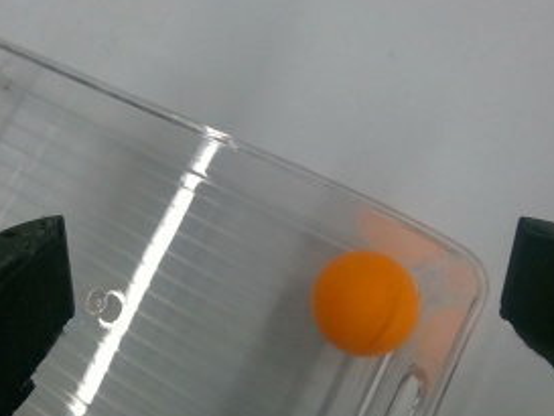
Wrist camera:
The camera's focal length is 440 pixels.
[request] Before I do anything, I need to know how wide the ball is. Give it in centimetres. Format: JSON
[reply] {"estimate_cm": 4}
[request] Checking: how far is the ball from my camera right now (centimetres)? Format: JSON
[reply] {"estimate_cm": 16}
